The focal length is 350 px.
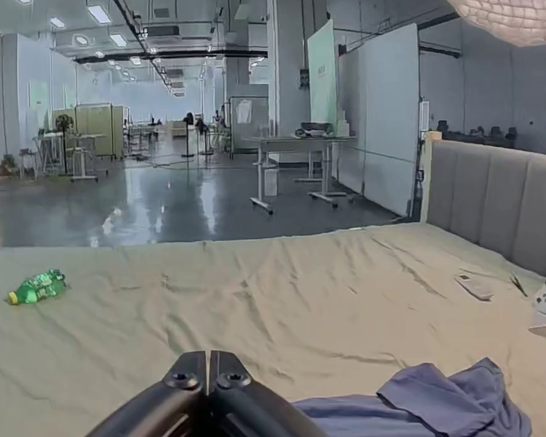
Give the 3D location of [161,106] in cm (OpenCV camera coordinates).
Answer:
(-232.4, -239.8, 692.9)

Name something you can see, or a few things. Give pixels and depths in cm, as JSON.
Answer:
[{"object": "blue short-sleeved shirt", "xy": [442, 426], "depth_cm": 42.2}]

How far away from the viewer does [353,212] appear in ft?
11.72

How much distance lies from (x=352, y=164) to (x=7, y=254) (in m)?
3.92

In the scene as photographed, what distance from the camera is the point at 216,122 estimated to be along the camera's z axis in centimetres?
715.6

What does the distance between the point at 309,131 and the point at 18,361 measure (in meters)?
3.62

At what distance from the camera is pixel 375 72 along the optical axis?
3.51m

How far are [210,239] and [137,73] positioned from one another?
17.945 feet

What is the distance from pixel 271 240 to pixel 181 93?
21.823 feet

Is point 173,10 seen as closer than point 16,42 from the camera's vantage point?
No

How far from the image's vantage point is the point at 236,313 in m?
0.77

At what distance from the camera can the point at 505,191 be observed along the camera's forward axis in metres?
1.03

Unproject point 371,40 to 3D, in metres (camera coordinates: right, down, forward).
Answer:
(1.131, -1.890, 3.448)

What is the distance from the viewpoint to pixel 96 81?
648.1 cm

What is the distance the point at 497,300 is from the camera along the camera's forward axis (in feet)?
2.67

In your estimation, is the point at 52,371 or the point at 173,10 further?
the point at 173,10

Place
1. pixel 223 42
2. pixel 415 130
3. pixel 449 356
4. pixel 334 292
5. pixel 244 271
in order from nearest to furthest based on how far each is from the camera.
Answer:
pixel 449 356, pixel 334 292, pixel 244 271, pixel 415 130, pixel 223 42

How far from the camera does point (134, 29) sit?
6.48 meters
